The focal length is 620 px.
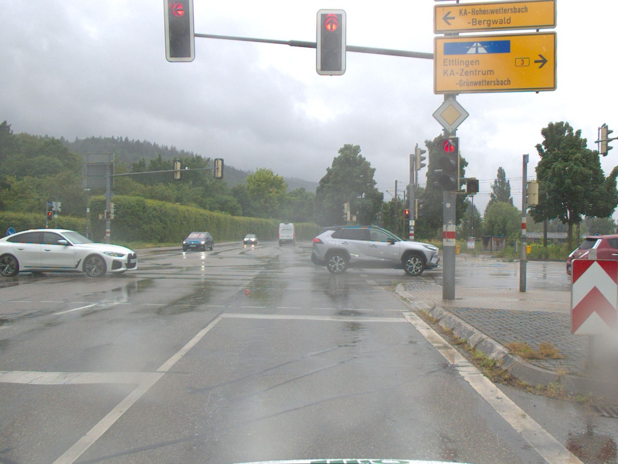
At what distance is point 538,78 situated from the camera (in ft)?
43.5

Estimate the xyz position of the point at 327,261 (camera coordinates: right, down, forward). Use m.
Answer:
(0.66, 1.00, 22.10)

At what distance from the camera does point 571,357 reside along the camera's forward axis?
266 inches

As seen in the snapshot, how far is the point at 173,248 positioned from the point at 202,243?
8.09m

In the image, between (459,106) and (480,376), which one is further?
(459,106)

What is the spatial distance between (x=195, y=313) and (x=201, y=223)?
66462mm

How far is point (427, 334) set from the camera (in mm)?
9372

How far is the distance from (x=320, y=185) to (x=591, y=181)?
33552mm

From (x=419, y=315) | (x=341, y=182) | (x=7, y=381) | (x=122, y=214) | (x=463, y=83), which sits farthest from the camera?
(x=341, y=182)

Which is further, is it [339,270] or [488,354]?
[339,270]

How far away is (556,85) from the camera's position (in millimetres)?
13183

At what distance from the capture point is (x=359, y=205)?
190ft

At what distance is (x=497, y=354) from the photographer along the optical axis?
23.2ft

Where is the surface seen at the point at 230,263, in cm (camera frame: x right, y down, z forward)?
(-374, 141, 2991)

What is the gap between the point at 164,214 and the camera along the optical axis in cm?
6001

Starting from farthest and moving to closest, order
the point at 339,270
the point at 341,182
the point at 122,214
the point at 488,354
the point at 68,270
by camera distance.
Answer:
the point at 341,182 > the point at 122,214 > the point at 339,270 > the point at 68,270 > the point at 488,354

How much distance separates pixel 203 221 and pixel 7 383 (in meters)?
73.3

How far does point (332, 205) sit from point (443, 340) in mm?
50667

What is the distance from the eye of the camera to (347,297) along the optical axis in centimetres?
2190

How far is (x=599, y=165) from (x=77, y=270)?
38.6 metres

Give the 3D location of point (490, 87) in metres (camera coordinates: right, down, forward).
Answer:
(3.95, -3.00, 13.46)

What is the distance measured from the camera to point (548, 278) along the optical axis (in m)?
6.59

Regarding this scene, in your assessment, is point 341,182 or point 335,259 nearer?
point 335,259
